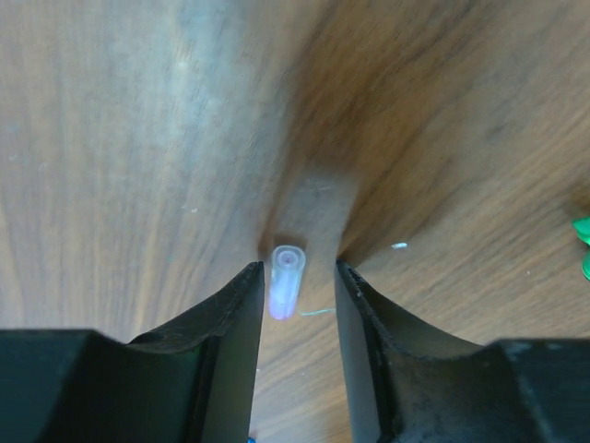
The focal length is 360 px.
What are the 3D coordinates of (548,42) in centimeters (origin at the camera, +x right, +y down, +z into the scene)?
(5.6, -4.1, 8.1)

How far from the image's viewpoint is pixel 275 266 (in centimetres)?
14.7

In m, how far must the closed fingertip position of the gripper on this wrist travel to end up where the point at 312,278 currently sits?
0.010

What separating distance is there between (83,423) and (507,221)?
12.6 cm

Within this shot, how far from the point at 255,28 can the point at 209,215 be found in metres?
0.070

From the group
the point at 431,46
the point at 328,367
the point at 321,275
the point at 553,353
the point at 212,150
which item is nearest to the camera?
the point at 553,353

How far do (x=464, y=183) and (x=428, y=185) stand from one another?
0.011m

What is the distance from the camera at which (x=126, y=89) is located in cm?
10.2

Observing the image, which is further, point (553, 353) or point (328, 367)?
point (328, 367)

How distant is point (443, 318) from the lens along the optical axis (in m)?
0.168

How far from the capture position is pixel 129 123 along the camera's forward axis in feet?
0.362

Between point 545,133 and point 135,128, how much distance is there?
4.64 inches

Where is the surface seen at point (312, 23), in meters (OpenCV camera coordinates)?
(0.002, -0.047, 0.084)

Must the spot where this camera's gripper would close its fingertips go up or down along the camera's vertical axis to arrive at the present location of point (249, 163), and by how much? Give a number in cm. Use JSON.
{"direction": "up", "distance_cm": 3.8}

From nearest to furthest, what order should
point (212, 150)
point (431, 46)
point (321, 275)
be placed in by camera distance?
1. point (431, 46)
2. point (212, 150)
3. point (321, 275)

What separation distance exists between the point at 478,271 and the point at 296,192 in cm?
7.8

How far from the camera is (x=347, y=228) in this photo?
0.132 m

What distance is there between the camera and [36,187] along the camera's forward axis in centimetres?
13.7

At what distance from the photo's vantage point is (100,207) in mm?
140

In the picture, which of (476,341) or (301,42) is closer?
(301,42)

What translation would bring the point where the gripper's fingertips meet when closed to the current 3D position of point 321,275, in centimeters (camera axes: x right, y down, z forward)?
(0.9, 0.3, 0.5)

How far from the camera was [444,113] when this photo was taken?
0.095 m

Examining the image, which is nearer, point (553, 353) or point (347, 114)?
point (553, 353)

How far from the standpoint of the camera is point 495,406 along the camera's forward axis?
0.114ft

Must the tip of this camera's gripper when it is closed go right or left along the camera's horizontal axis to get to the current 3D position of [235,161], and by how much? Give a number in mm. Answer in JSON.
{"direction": "left", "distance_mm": 20}

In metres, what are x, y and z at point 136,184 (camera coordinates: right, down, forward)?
(-0.059, -0.015, 0.129)

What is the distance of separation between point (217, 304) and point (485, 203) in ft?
0.290
